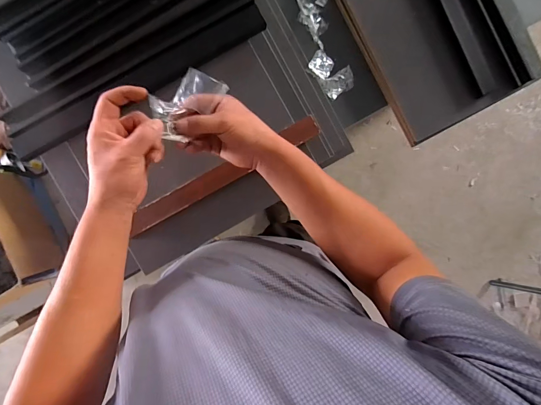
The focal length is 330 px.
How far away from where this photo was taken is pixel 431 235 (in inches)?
57.97

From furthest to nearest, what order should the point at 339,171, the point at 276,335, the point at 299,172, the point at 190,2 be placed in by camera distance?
the point at 339,171
the point at 190,2
the point at 299,172
the point at 276,335

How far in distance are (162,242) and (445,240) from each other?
4.350ft

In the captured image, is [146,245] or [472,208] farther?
[472,208]

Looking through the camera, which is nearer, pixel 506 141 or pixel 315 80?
pixel 315 80

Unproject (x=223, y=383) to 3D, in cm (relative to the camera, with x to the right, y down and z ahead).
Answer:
(-3.6, 14.1, 25.5)

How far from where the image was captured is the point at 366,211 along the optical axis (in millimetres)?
418

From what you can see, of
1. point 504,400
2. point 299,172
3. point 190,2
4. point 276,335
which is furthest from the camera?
point 190,2

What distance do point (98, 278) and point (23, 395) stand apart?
0.411ft

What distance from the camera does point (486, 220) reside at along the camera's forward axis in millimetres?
1505

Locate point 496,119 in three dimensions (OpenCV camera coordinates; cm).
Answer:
(101.0, -37.0, 146.3)

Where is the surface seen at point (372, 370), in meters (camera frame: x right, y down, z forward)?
(0.070, 0.116, 0.226)

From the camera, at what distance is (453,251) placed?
4.854 ft

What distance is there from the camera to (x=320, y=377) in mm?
232

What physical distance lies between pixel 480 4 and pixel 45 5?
78.8 centimetres

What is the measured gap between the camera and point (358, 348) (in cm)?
24.3

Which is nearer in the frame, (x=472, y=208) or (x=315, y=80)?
(x=315, y=80)

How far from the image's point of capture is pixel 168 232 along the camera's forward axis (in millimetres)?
555

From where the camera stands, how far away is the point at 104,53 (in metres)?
0.54

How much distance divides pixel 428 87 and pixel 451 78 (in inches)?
1.75

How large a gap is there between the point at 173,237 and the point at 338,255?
0.29 metres

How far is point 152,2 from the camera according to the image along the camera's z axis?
0.53 m

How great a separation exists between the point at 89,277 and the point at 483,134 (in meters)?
1.66
